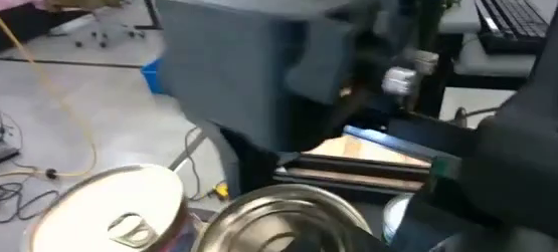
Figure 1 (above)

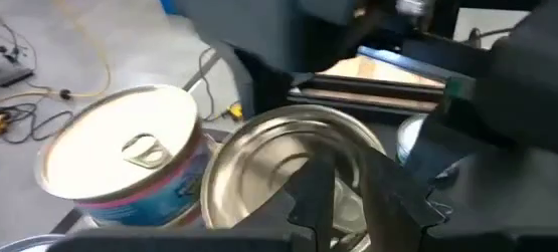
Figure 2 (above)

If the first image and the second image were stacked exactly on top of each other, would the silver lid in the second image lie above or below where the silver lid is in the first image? above
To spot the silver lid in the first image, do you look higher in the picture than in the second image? no
